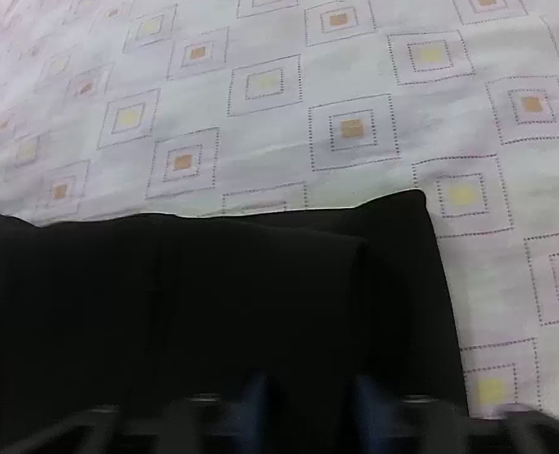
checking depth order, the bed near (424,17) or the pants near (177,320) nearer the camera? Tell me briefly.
The pants, I think.
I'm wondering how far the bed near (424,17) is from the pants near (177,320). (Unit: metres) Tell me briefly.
Close to 0.188 metres.
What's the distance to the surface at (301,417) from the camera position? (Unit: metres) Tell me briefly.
Around 0.131 metres.
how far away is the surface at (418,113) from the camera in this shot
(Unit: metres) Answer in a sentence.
I'd estimate 0.192 metres.
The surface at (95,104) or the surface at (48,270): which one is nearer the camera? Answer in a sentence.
The surface at (48,270) is closest.
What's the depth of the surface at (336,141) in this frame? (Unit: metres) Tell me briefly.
About 0.200 metres.
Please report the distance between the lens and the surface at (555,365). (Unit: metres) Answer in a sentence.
The camera is 0.137 metres from the surface at (555,365).
